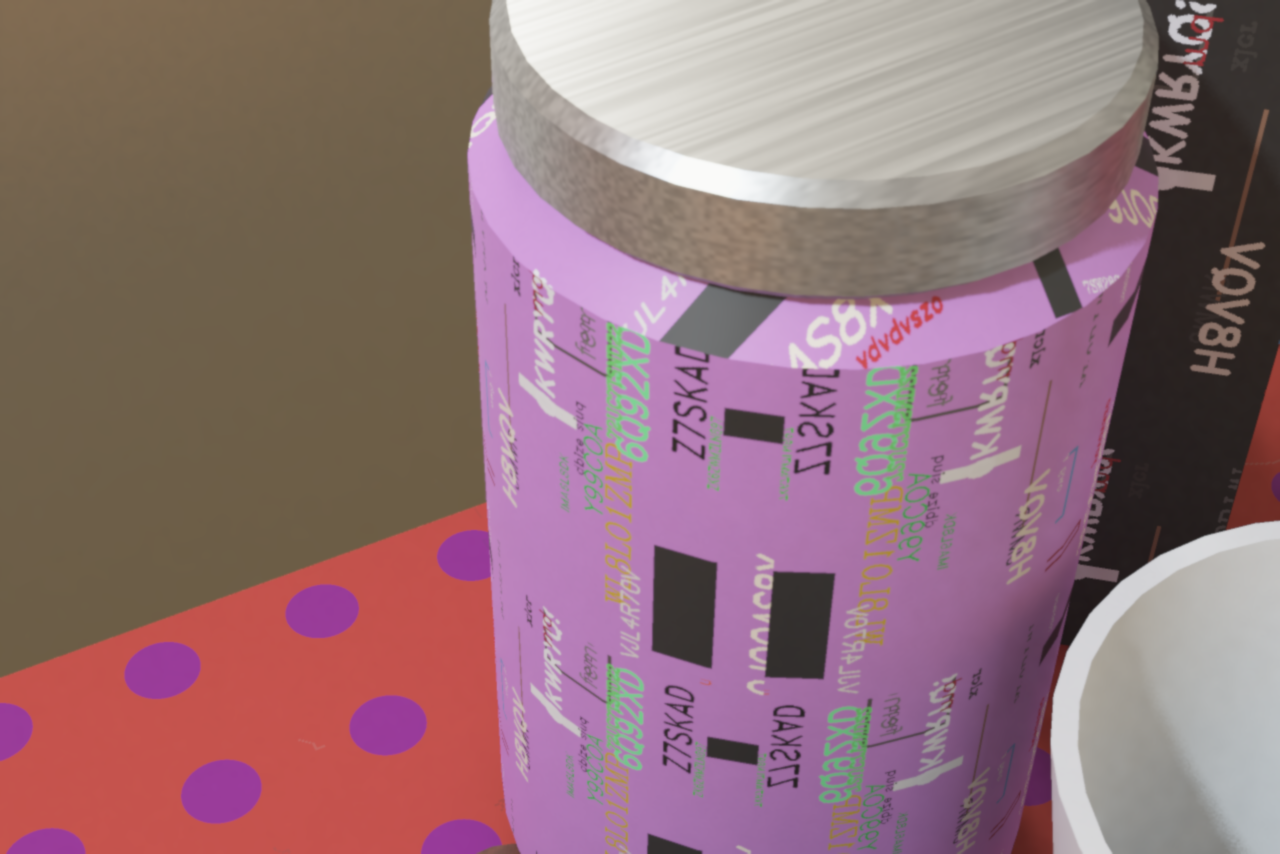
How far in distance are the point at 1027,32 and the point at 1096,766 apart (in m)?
0.09

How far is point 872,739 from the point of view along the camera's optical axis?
0.823ft

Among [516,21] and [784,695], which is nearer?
[516,21]

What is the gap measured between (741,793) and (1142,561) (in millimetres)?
101

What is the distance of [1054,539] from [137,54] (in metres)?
0.46

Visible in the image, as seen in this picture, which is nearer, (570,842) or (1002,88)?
(1002,88)

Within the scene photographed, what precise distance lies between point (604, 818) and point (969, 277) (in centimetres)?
10.1

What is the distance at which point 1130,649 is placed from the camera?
251mm

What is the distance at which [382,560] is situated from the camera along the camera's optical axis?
358 mm

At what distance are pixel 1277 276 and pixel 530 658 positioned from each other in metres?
0.12

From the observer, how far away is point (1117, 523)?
0.32 m

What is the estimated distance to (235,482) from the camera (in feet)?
2.50

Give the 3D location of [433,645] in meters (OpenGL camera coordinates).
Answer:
(-0.035, -0.037, -0.344)

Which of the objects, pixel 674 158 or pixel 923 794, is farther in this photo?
pixel 923 794

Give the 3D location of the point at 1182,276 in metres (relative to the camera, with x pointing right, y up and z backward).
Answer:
(0.078, 0.022, -0.290)

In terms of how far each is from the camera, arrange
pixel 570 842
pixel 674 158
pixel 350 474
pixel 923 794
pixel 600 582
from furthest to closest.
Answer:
pixel 350 474, pixel 570 842, pixel 923 794, pixel 600 582, pixel 674 158

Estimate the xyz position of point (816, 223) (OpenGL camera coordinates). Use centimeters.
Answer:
(1.7, 2.0, -20.1)

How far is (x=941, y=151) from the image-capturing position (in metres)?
0.20

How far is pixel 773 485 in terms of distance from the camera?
22.1 cm

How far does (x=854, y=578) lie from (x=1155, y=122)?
0.09 metres

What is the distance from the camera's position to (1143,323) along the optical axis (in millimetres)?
297

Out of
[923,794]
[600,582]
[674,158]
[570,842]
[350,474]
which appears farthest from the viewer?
[350,474]

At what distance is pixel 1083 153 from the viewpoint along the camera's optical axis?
20.7 centimetres
